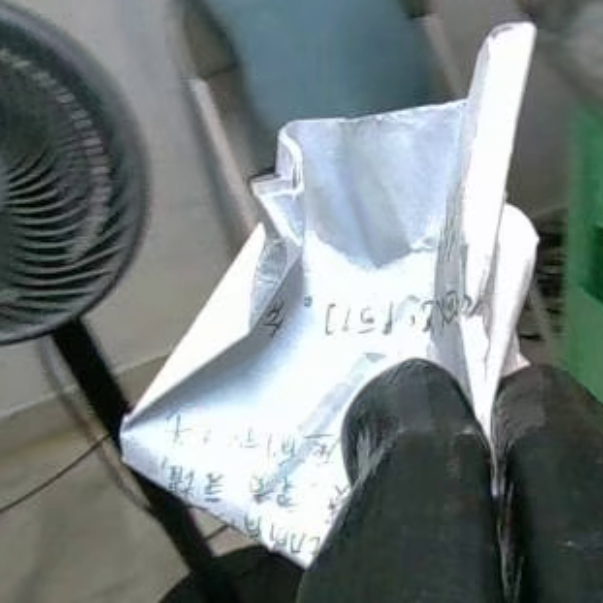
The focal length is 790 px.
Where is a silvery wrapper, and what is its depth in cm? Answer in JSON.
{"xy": [388, 254], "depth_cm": 12.8}
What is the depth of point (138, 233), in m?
0.631
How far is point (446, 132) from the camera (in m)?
0.120
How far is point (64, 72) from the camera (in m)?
0.588
